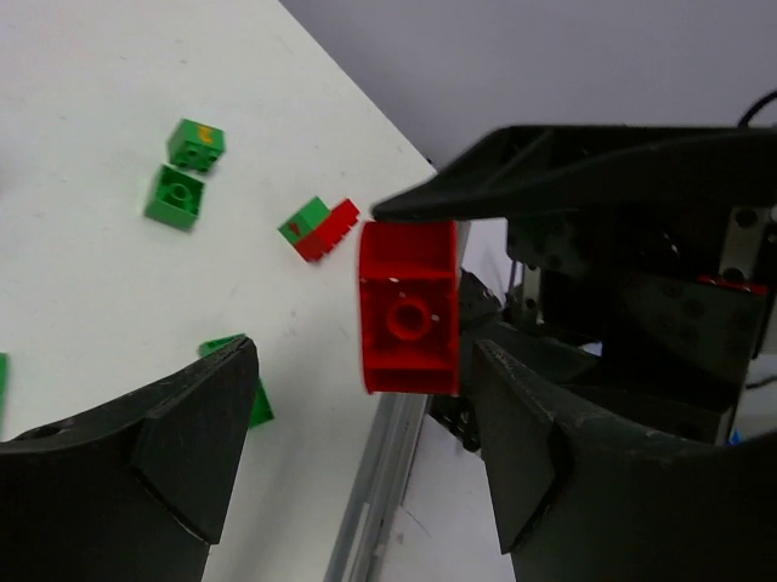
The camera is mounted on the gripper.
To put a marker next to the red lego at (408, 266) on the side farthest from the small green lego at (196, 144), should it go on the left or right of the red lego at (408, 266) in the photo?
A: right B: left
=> A
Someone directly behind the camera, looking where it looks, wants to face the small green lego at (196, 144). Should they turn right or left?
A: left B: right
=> A
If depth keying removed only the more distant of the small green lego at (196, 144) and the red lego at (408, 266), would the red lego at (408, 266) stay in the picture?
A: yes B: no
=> A
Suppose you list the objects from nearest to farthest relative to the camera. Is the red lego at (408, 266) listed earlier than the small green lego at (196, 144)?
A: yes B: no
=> A
